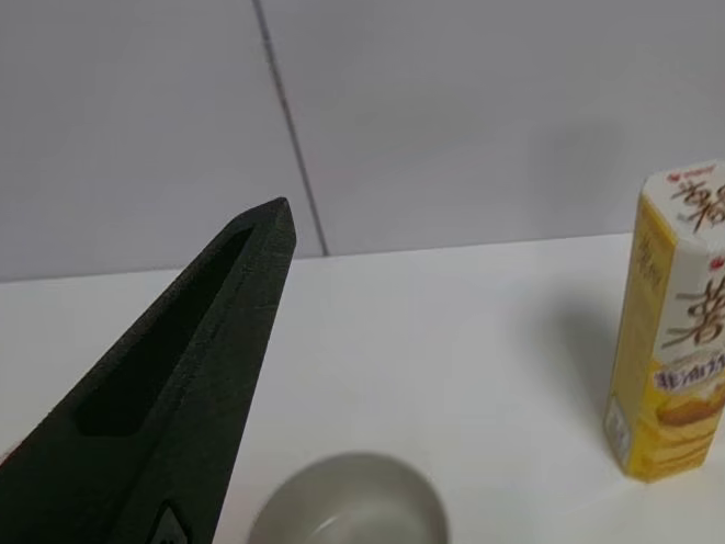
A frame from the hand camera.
Operator: How far back from the lens is the yellow snack box @ (688,325)?
Robot: Around 31.7 cm
Operator: From where this photo was taken, how far away is point (479,506)?
Robot: Around 45.9 cm
Operator: Report the depth value at point (22,429).
Robot: Around 56.2 cm
Operator: Estimate how far from the lens point (545,428) is.
Robot: Around 48.9 cm
